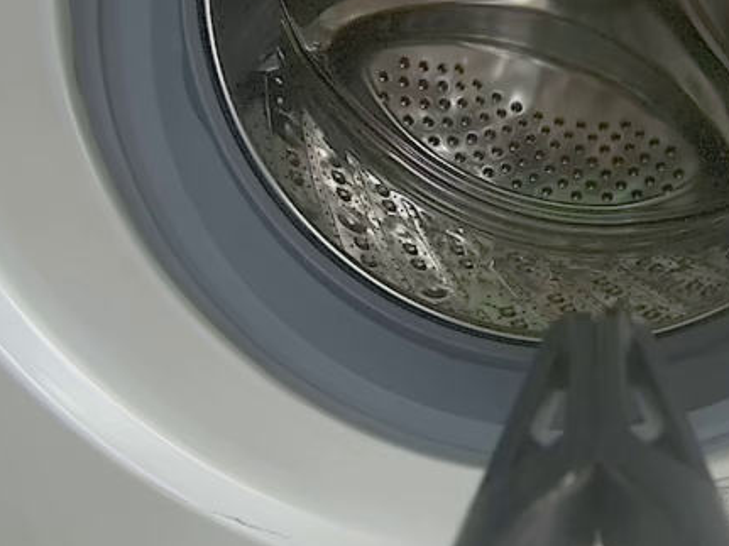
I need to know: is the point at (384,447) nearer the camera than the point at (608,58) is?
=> yep
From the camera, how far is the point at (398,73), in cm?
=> approx. 72.9 cm
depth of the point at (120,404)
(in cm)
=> approx. 43.0 cm
